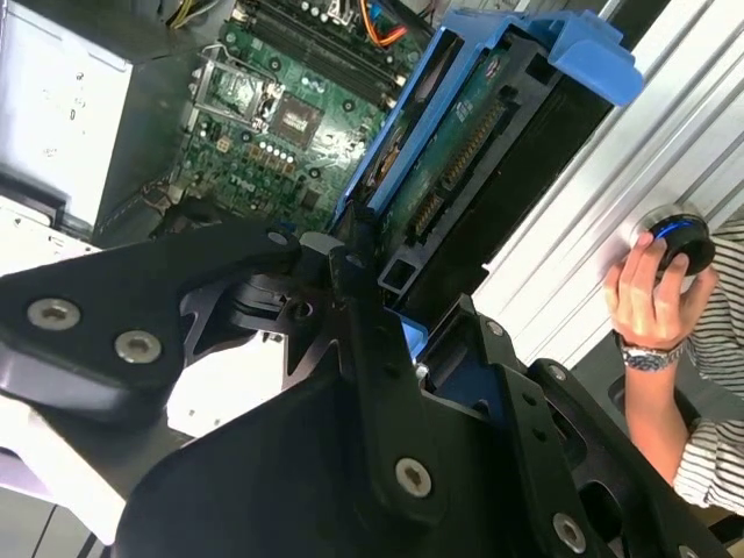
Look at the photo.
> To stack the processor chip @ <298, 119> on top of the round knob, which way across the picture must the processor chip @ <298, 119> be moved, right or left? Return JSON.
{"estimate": "right"}
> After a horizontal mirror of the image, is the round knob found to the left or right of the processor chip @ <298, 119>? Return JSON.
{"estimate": "left"}
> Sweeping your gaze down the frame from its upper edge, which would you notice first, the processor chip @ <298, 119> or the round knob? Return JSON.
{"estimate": "the processor chip"}
